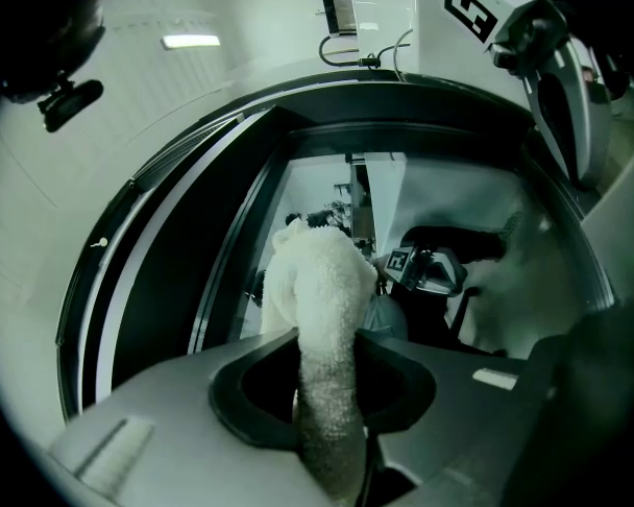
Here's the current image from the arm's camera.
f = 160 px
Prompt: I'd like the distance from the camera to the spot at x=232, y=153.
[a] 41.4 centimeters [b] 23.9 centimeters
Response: b

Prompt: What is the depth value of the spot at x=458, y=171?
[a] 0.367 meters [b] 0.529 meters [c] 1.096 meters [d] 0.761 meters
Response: a

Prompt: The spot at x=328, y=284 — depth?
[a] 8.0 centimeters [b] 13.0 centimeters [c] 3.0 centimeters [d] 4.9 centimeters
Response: a

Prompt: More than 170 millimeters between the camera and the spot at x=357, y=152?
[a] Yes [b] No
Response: a

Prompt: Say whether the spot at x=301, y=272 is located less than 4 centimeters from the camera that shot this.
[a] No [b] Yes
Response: a

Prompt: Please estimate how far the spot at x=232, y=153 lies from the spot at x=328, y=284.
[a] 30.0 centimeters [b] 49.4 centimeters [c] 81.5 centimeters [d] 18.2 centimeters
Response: a

